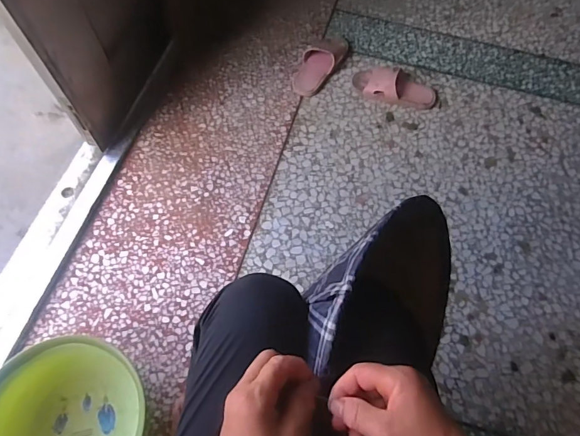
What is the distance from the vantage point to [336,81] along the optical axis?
3.523 feet

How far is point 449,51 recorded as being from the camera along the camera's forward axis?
112.1 centimetres

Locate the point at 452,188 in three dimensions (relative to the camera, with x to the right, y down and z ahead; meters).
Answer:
(0.380, -0.069, 0.952)

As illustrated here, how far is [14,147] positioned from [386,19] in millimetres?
1032

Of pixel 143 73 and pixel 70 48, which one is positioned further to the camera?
pixel 143 73

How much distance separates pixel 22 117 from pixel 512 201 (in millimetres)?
1190

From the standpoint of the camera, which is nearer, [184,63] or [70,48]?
[70,48]

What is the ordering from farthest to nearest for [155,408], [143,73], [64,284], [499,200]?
1. [143,73]
2. [499,200]
3. [64,284]
4. [155,408]

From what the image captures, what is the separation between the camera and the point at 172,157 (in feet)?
3.174

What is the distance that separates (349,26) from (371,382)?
1.059m

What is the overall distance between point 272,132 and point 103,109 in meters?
0.379

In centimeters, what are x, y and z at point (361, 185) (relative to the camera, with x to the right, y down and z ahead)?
(16.6, -7.6, 94.7)

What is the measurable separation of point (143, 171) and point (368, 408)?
2.552ft

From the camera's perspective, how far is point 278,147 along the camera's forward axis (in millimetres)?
987

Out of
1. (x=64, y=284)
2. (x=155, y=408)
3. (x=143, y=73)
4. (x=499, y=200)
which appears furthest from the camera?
(x=143, y=73)

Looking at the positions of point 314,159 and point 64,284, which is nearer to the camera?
point 64,284

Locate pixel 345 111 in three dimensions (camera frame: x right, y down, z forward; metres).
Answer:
(0.141, -0.270, 1.036)

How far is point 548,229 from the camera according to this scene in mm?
907

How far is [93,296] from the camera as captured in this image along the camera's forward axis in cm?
83.3

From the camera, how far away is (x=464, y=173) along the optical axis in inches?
38.21

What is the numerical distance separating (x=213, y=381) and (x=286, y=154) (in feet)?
2.119

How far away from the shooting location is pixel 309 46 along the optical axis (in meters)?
1.107

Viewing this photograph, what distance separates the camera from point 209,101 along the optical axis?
103.7cm
